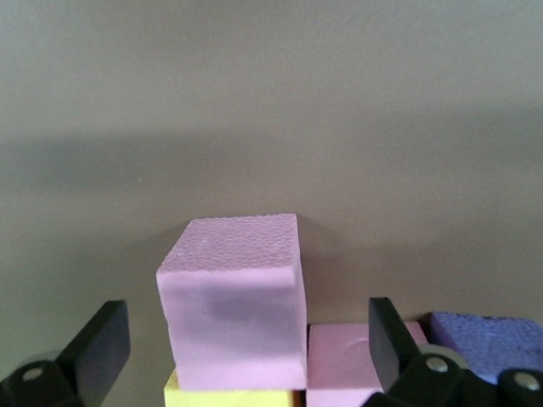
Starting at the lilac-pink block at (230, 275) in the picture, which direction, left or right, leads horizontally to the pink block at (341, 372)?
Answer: right
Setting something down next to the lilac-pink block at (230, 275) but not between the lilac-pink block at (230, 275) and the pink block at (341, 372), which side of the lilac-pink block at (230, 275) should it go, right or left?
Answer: left
